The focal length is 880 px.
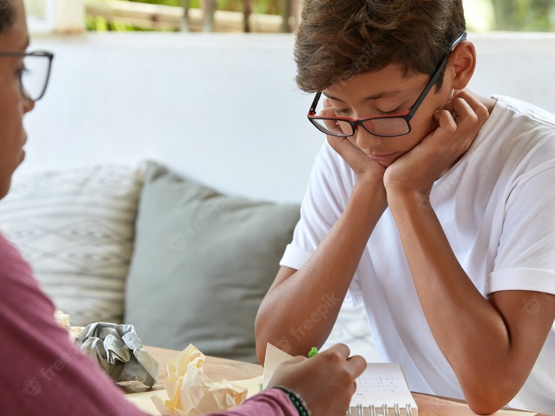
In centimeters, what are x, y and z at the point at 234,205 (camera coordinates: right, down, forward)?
(-13, -1, 272)

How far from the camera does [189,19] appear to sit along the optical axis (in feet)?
10.3

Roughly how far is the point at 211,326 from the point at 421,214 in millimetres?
1202

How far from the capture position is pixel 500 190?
1.52 meters

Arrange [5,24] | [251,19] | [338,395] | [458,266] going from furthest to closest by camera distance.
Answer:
[251,19] > [458,266] > [338,395] > [5,24]

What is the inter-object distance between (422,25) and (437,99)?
0.15 m

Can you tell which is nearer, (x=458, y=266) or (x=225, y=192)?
(x=458, y=266)

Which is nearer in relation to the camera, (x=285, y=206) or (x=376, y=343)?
(x=376, y=343)

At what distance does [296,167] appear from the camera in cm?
274

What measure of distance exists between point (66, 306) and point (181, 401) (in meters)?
1.65

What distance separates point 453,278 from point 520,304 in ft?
0.36

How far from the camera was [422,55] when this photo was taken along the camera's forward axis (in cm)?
145

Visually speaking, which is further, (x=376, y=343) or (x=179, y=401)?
(x=376, y=343)

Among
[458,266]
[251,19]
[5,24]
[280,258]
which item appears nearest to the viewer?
[5,24]

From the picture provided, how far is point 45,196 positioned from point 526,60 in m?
1.58

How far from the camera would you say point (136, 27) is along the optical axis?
3367mm

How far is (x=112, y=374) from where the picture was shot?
1.36m

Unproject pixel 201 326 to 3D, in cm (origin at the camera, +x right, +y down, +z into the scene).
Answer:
(-22, 35, 257)

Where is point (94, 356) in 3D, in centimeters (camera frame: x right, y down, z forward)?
(-29, 23, 136)

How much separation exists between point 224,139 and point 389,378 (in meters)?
1.65

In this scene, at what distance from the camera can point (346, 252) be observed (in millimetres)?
1581

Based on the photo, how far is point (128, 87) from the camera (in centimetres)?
304

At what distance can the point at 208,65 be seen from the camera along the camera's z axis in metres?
2.87
